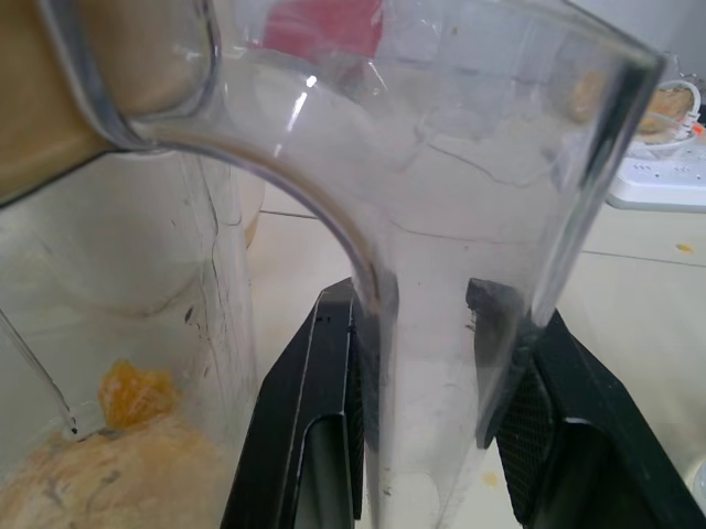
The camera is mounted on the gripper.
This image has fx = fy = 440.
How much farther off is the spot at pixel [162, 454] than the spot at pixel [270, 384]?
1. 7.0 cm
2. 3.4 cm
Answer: 1.
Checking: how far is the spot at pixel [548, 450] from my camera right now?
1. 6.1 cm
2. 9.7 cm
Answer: 1.
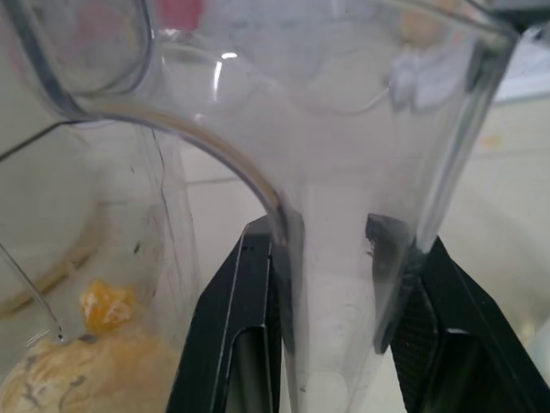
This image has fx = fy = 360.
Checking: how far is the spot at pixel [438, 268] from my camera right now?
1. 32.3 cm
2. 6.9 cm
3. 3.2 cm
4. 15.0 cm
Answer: 2.
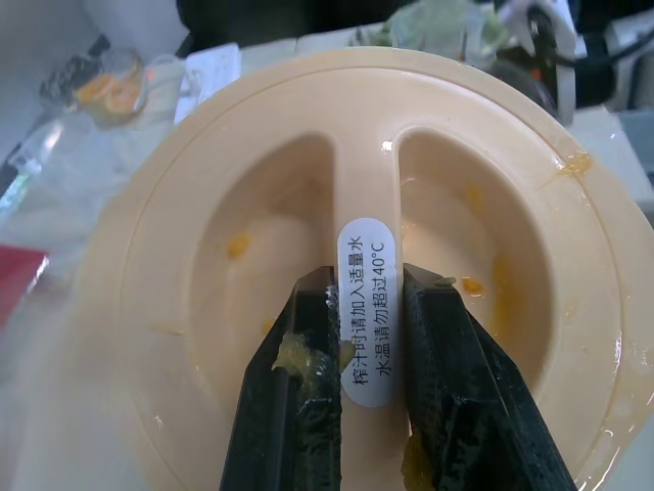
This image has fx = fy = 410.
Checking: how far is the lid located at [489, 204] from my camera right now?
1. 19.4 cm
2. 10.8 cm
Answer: 2.
